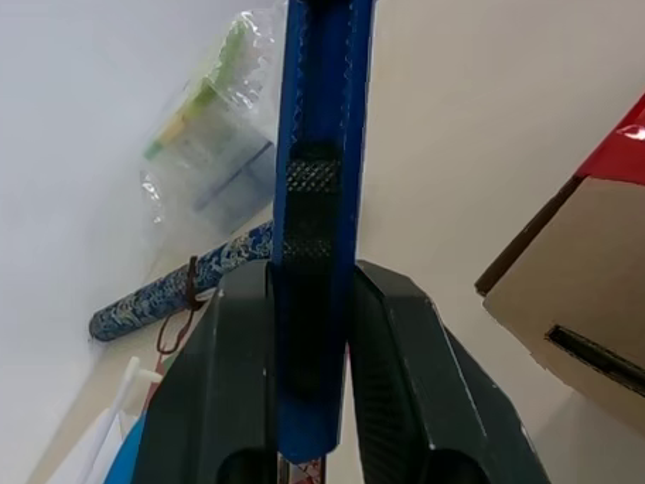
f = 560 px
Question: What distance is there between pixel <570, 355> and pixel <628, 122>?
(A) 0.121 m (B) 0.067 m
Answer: (B)

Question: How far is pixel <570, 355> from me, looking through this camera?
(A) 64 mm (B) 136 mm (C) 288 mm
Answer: (B)

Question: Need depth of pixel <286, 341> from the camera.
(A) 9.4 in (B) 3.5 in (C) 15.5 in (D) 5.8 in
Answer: (B)

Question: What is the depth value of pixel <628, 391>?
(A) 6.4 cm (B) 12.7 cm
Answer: (B)

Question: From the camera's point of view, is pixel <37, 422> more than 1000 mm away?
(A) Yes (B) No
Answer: (B)

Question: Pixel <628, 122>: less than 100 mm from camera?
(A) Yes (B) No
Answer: (B)

